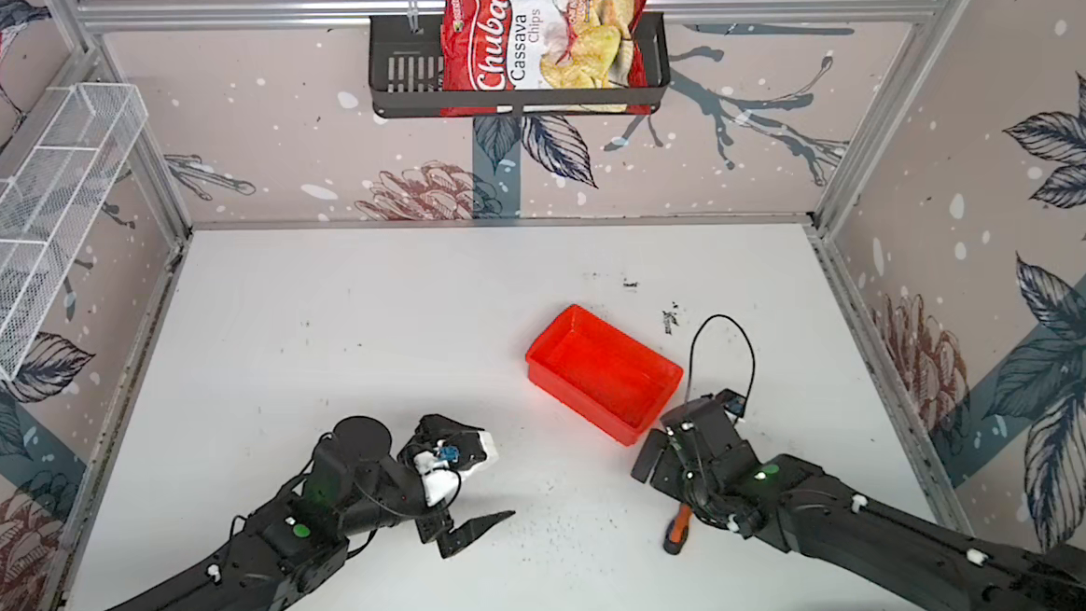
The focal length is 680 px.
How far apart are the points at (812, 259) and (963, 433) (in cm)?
35.7
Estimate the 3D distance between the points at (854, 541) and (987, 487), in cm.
52.4
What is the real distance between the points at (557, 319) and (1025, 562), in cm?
62.8
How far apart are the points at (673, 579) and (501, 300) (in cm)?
48.2
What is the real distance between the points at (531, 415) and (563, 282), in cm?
26.0
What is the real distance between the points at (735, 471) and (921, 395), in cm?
53.5
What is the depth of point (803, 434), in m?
0.969
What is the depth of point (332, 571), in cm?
63.1
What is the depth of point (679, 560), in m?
0.848
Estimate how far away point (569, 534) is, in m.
0.877
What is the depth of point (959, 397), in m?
0.943
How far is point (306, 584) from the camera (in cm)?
59.7
